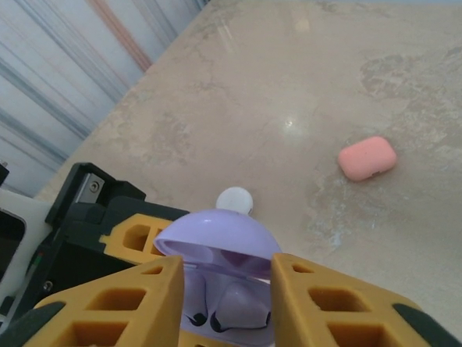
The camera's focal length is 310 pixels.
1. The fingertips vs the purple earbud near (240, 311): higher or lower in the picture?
higher
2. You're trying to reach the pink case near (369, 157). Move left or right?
right
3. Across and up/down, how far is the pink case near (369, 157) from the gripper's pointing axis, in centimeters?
16.2 to the right, 8.7 down
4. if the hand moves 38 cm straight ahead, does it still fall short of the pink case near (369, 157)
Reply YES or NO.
NO
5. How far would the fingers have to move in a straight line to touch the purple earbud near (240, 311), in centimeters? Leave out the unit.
1.4
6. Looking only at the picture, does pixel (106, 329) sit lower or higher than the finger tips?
lower
